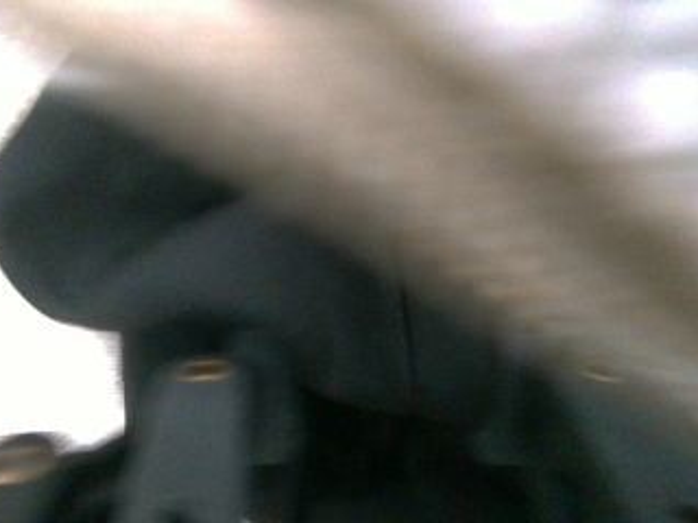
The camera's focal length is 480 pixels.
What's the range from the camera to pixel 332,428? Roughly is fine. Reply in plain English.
From the lens, pixel 332,428 is about 0.08 m away.
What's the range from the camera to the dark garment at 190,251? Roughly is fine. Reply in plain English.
From the lens, the dark garment at 190,251 is about 0.09 m away.
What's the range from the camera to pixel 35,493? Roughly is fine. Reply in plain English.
From the lens, pixel 35,493 is about 0.05 m away.
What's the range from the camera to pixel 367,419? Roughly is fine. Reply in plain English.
From the lens, pixel 367,419 is about 0.08 m away.
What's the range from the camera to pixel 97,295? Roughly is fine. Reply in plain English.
From the lens, pixel 97,295 is about 0.08 m away.
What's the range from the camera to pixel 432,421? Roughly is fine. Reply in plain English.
From the lens, pixel 432,421 is about 0.08 m away.
